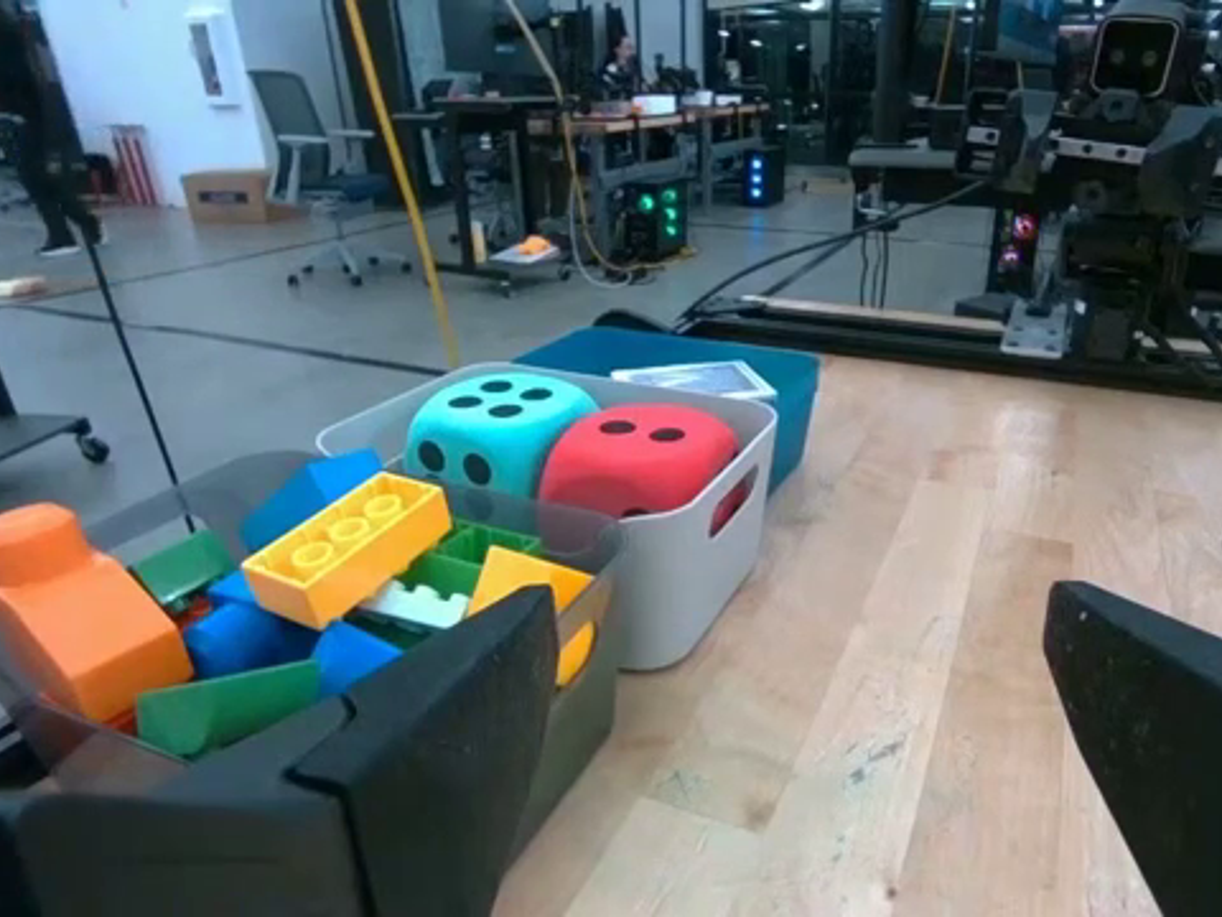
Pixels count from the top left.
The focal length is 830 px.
**If the green brick at <194, 717> were moved to exactly where the cyan die at <490, 424> is, would it look bigger in the photo?**
No.

**Suppose this picture is shown in a mirrored, selfie-style preview. Does the green brick at <194, 717> appear on the left or right side of the cyan die at <490, 424>?**
Right.

**If the photo were cut along a vertical line running between the green brick at <194, 717> and the cyan die at <490, 424>, which piece would hold the cyan die at <490, 424>, the right or left one?**
Right.

**Moving straight from the camera at a steady speed, which of the green brick at <194, 717> or the cyan die at <490, 424> would be reached later?**
The cyan die.

